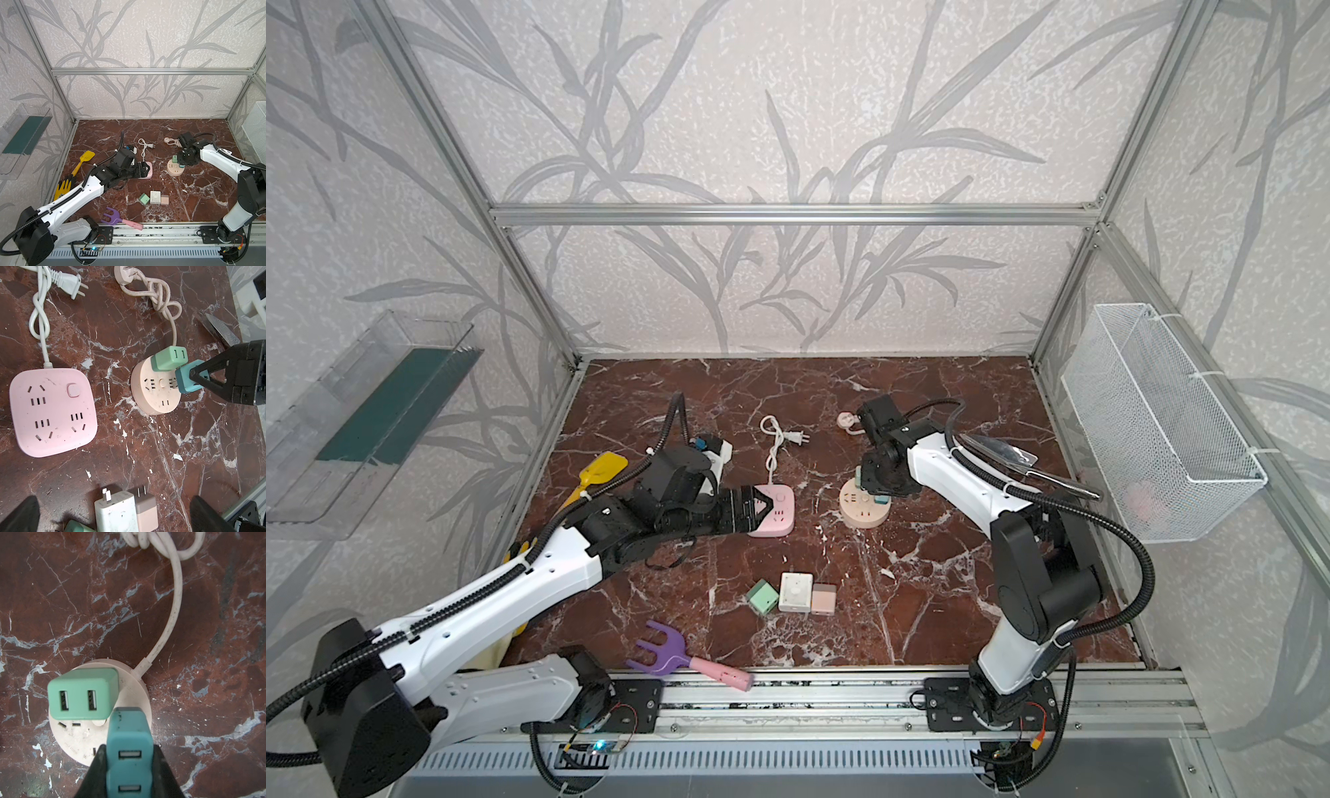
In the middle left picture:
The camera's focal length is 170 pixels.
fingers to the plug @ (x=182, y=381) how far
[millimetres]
255 millimetres.
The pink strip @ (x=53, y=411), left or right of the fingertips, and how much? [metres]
Left: 0.074 metres.
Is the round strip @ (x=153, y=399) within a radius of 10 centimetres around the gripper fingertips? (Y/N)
N.
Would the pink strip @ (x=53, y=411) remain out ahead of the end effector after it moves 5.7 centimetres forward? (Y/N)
Y.
